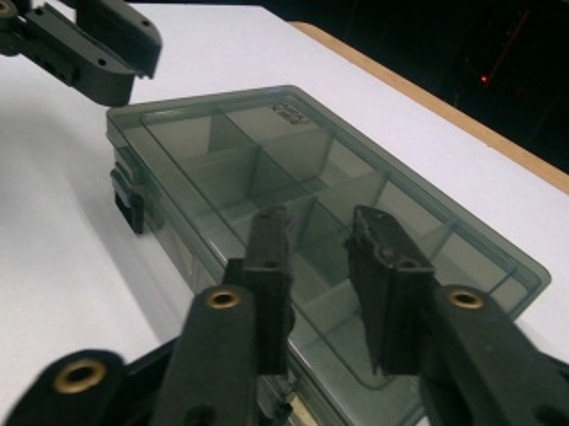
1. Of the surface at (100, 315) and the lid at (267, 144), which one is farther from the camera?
The lid at (267, 144).
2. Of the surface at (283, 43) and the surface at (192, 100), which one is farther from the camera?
The surface at (283, 43).
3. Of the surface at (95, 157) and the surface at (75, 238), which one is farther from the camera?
The surface at (95, 157).
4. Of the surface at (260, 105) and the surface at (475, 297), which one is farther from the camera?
The surface at (260, 105).
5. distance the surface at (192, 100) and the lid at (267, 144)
0.054 metres.
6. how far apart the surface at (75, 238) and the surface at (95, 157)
0.072 metres.
